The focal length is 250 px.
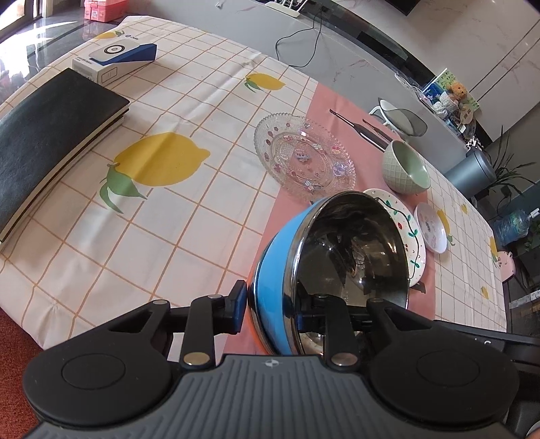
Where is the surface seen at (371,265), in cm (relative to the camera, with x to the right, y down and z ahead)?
(7.9, 3.1, 18.5)

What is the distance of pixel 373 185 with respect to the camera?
0.366m

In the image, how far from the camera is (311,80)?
0.452 metres

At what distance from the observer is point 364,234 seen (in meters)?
0.183

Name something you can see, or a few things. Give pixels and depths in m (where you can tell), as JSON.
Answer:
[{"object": "stool", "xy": [402, 118], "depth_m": 1.064}, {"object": "green bowl", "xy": [405, 167]}, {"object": "small white dish", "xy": [432, 231], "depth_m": 0.386}, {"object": "blue-white box", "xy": [115, 61], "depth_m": 0.236}, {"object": "black book", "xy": [44, 135]}, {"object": "clear glass plate", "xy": [304, 157]}]

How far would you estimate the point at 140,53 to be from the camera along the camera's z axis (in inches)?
10.49

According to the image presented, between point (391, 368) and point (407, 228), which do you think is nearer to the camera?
point (391, 368)

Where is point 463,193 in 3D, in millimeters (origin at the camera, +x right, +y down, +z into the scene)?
(1278, -214, 1307)

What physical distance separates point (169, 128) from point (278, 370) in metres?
0.280

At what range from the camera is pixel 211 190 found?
24.9cm

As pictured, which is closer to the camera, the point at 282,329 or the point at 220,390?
the point at 220,390

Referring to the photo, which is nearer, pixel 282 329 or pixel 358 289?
pixel 282 329

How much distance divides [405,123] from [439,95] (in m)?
0.587

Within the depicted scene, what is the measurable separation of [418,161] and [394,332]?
1.364ft

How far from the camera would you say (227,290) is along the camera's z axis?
0.696 ft

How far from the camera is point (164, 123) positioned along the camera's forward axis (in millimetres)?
261

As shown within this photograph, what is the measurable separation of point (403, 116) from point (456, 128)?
0.660 m

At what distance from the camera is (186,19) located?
1093 mm
